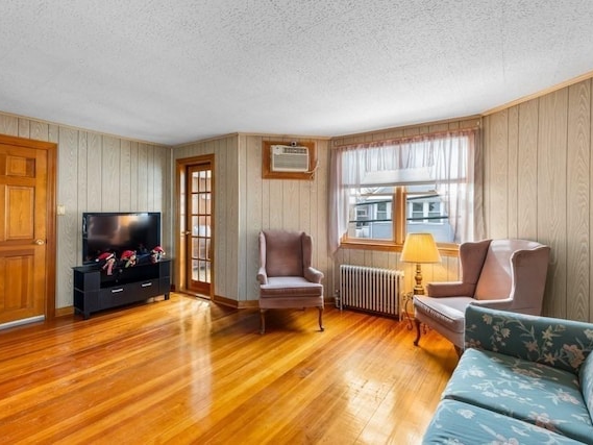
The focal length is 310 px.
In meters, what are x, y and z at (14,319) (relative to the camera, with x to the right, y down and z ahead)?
(-3.09, 1.06, 3.27)

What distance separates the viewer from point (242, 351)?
9.14 feet

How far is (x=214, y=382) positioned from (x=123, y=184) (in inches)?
126

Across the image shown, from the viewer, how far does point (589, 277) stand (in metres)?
2.45

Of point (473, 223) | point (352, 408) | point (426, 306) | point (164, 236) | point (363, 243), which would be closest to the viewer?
point (352, 408)

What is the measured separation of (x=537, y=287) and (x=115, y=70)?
144 inches

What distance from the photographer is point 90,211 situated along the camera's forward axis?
12.9 ft

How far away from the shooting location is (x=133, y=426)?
1.78 metres

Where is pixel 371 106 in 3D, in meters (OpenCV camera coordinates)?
(0.73, -1.13, 3.03)

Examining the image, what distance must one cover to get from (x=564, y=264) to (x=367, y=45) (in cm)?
238

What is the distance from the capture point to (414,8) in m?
1.60

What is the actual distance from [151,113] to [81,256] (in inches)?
82.5

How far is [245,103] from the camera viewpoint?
2.96m

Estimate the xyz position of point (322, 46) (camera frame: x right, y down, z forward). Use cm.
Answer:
(16, -111, 195)

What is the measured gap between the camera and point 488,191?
3.27m

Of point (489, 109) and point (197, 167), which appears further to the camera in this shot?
point (197, 167)

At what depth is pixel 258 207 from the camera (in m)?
4.11

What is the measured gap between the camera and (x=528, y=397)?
4.51 ft

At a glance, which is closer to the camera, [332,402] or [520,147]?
[332,402]

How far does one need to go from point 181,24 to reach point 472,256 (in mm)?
3052

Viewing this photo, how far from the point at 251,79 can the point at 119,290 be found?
3.06 m

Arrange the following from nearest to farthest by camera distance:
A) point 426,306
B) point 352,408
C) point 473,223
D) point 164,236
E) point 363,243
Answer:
point 352,408
point 426,306
point 473,223
point 363,243
point 164,236

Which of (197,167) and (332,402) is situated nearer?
(332,402)
